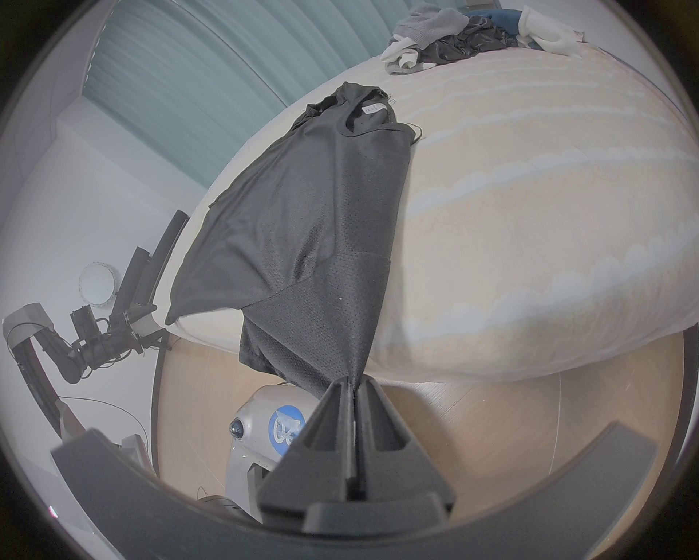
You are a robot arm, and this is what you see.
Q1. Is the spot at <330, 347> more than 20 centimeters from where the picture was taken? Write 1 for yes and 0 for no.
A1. 0

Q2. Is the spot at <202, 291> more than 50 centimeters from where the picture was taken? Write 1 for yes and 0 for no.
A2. 0

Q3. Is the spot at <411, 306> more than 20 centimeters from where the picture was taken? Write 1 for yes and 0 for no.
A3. 0

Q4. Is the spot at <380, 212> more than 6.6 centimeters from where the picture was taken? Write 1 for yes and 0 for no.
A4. 1

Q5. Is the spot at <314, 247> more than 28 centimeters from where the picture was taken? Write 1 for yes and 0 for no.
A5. 0

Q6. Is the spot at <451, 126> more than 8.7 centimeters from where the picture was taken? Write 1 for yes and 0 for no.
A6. 1

